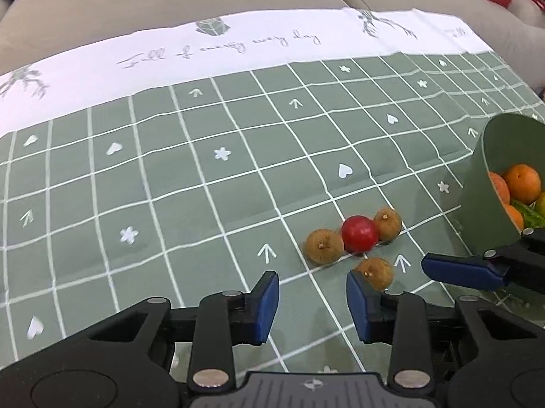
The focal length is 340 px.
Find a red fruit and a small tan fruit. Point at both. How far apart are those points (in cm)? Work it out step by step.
Red fruit: pixel (358, 231), depth: about 25.3 cm
Small tan fruit: pixel (325, 246), depth: about 23.7 cm
Gap in the image plane: about 2.7 cm
Depth gap = 25.3 - 23.7 = 1.6 cm
Total distance = sqrt(gap in the image plane^2 + depth gap^2) = sqrt(2.7^2 + 1.6^2) = 3.1 cm
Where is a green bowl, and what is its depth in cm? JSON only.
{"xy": [511, 140], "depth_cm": 31.1}
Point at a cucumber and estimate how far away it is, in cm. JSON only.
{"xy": [531, 219], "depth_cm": 25.4}
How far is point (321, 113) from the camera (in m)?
0.350
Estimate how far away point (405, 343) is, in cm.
7.3
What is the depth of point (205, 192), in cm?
26.7
